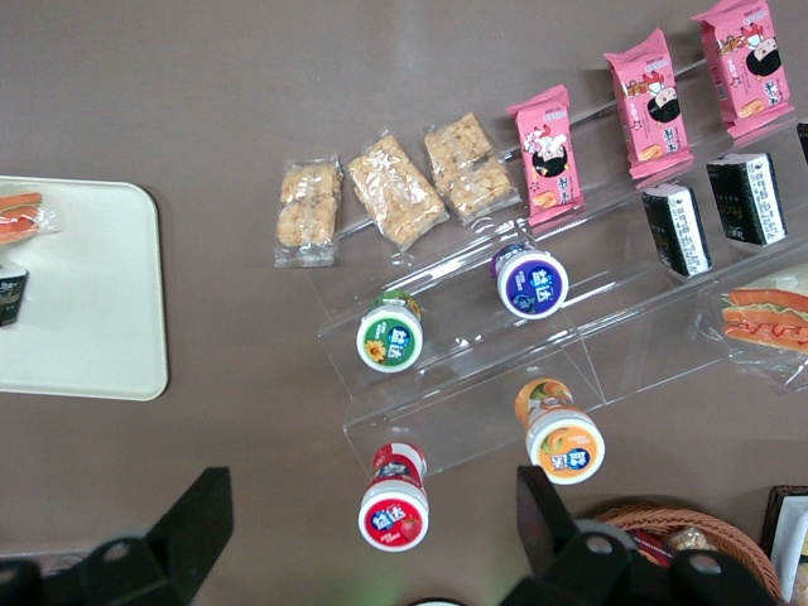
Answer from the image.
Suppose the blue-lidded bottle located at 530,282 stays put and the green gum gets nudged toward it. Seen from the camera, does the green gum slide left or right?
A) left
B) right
B)
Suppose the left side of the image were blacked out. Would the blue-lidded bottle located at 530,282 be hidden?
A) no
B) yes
A)
